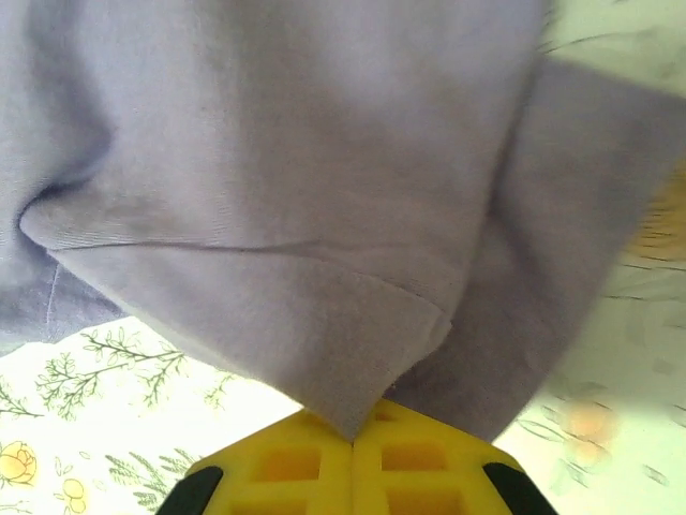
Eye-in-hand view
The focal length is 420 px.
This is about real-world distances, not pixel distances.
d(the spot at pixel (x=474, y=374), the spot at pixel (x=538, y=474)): 3.6 cm.
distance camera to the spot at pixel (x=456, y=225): 11.1 cm.
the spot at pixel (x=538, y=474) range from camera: 11.8 cm.
